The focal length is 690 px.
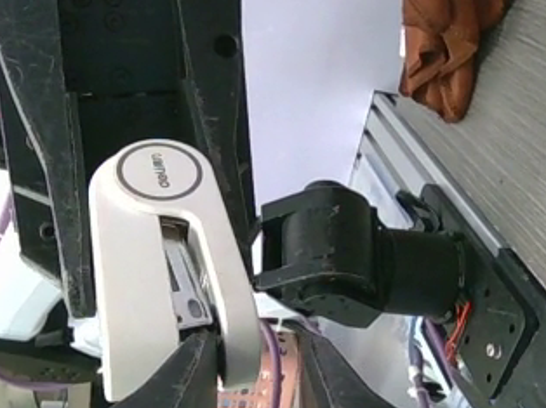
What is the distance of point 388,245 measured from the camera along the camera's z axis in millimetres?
472

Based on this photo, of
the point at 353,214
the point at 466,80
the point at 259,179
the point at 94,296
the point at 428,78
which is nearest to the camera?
the point at 94,296

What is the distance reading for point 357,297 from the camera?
442 mm

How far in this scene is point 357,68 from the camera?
735 mm

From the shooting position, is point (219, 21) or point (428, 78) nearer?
point (219, 21)

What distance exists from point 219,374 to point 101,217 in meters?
0.044

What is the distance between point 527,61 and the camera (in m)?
0.465

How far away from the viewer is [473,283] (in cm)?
46.9

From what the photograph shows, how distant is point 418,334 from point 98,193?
0.453 metres

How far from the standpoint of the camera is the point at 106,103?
0.744 feet

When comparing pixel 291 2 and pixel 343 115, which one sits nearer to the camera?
pixel 291 2

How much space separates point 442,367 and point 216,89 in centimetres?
38.5

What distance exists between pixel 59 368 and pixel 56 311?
2.18 inches

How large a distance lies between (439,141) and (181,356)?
0.498 metres

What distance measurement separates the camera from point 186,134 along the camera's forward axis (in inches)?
9.03

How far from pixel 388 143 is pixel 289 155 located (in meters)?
0.126

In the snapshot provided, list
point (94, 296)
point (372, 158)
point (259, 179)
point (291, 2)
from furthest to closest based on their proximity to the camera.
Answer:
point (259, 179) > point (372, 158) > point (291, 2) > point (94, 296)

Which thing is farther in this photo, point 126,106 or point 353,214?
point 353,214

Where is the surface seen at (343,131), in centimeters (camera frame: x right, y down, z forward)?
(7.9, -8.0, 77.2)

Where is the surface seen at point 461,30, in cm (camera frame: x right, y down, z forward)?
(13.5, -12.4, 50.2)

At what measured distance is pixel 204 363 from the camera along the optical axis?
0.122m

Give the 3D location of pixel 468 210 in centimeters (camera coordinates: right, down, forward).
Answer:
(14.6, 0.6, 51.3)

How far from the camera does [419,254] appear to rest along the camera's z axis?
473 mm
